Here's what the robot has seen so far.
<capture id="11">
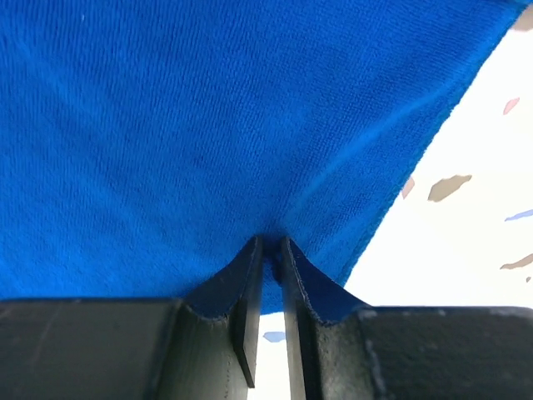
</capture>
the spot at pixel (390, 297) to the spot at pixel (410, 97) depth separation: 6 centimeters
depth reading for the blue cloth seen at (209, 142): 12 centimeters
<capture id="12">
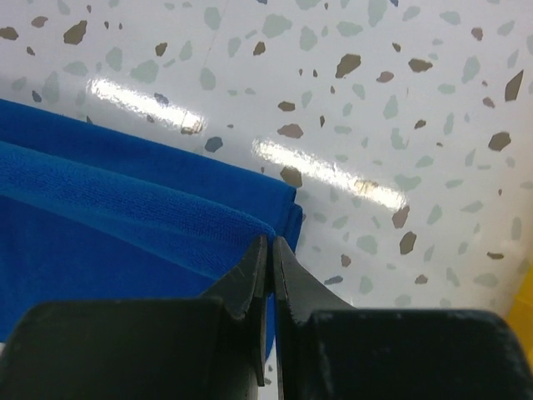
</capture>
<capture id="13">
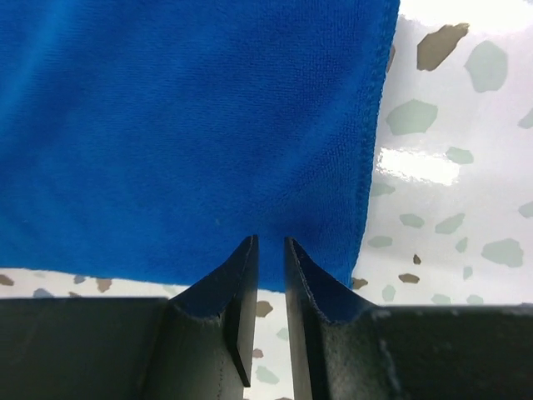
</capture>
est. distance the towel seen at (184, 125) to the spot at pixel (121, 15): 5 centimeters
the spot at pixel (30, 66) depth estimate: 15 centimeters
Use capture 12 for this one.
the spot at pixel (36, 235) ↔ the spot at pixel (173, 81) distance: 18 centimeters
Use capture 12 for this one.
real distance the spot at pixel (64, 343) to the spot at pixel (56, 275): 31 centimeters
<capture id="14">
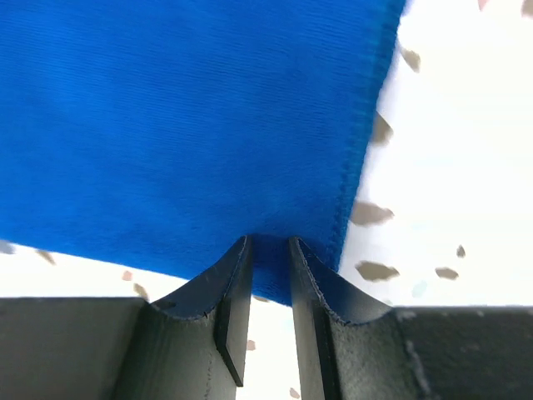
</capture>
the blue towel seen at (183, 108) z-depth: 14 centimeters
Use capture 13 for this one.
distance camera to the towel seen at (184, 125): 15 centimeters
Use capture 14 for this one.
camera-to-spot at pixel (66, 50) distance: 14 centimeters
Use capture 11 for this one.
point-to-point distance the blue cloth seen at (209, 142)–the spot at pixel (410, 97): 7 centimeters
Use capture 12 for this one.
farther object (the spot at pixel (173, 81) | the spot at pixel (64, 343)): the spot at pixel (173, 81)
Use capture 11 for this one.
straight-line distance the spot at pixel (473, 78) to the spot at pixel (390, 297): 12 centimeters
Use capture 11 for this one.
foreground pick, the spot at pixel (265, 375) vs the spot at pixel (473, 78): the spot at pixel (473, 78)
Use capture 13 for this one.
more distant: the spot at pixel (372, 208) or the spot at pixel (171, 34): the spot at pixel (372, 208)
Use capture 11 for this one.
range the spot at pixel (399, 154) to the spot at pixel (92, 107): 12 centimeters
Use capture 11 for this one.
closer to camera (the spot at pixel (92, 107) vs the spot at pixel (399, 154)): the spot at pixel (92, 107)
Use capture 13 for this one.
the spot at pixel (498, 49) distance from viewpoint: 12 centimeters
